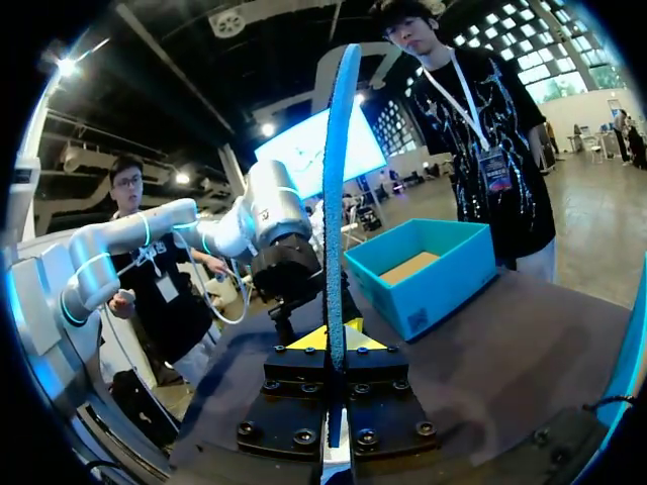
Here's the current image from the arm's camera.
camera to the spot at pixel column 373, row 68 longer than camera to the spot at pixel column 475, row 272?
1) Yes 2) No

1

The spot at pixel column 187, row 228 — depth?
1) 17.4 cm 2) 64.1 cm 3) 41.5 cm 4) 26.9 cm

2

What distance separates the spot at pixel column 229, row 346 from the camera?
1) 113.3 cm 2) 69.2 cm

2

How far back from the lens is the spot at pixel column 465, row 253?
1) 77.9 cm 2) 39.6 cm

2

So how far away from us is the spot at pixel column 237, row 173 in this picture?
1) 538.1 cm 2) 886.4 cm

1

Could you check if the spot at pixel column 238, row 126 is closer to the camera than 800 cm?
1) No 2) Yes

2

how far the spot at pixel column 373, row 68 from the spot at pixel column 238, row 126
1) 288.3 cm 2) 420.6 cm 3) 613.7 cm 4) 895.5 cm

2

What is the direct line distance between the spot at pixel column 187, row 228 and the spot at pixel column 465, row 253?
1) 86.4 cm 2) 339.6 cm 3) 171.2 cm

1

